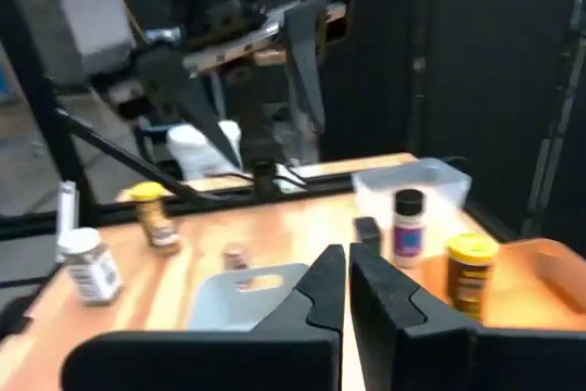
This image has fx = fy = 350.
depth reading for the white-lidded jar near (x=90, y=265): 47.3 centimeters
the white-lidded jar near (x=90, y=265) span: 11.5 centimeters
